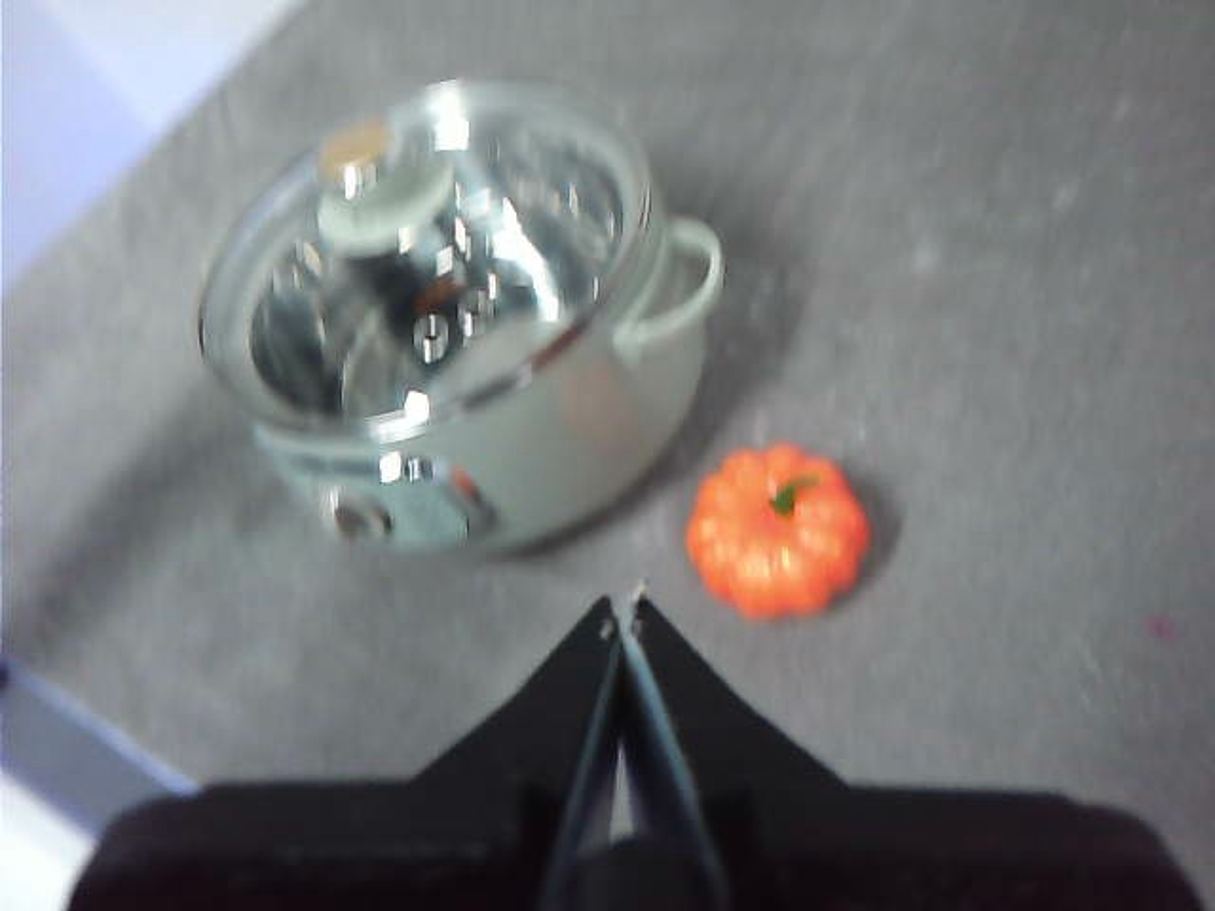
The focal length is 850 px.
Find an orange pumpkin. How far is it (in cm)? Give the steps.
Position in the image: (779, 526)
Endpoints: (733, 456), (819, 610)
Apparent size = sqrt((819 - 733)^2 + (610 - 456)^2) = 176 px
Real size: about 8.1 cm
Distance from the camera = focal length * real size / apparent size = 850 * 8.1 / 176 = 39.1 cm
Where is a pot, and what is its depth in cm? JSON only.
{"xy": [452, 314], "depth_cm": 54.3}
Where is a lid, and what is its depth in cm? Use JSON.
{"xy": [466, 255], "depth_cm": 52.4}
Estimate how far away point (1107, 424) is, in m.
0.417
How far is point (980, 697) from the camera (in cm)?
36.7
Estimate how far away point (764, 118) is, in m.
0.611
